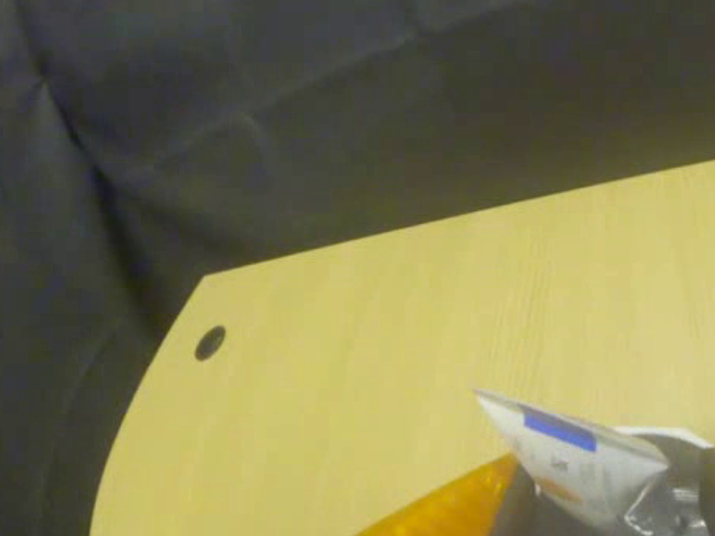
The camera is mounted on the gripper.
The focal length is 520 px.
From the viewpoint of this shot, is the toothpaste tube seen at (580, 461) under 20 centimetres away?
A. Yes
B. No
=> A. Yes
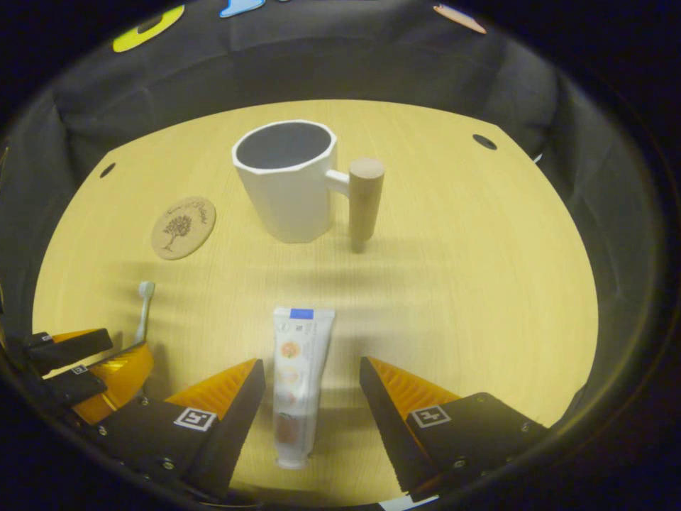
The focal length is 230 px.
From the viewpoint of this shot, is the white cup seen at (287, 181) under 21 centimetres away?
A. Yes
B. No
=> A. Yes
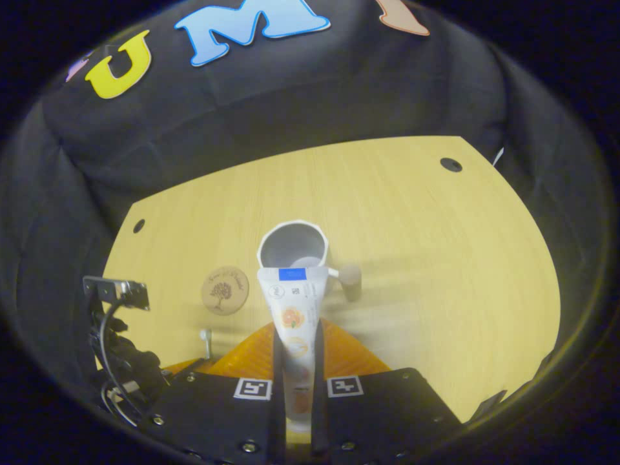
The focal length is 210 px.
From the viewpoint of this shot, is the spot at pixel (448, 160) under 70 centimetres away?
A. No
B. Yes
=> B. Yes
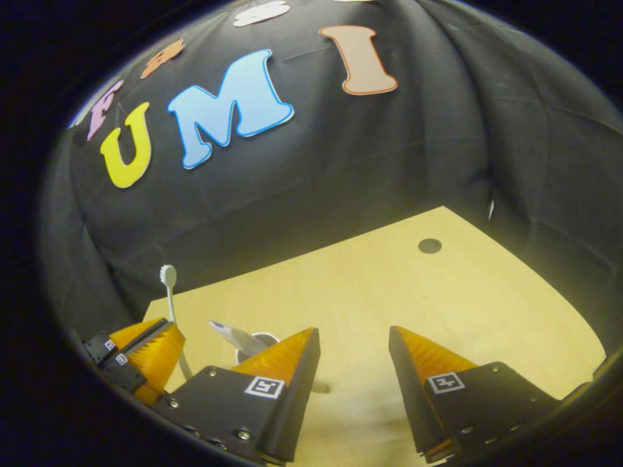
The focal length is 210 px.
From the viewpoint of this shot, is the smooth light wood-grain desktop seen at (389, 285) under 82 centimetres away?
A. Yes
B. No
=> A. Yes
